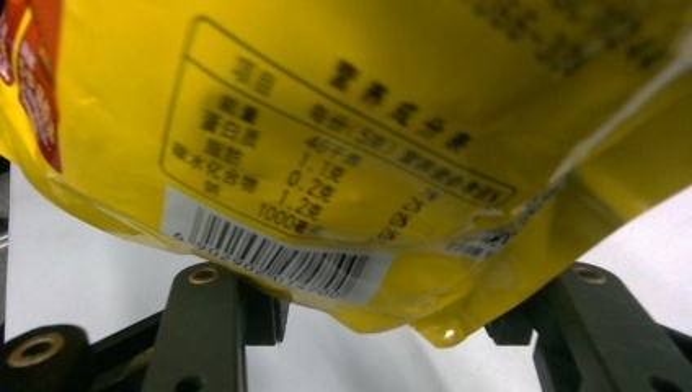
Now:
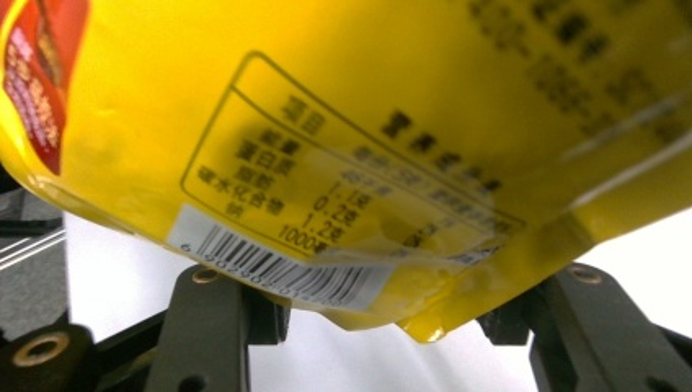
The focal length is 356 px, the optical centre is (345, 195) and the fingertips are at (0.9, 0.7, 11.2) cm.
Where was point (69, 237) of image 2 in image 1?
[12, 246]
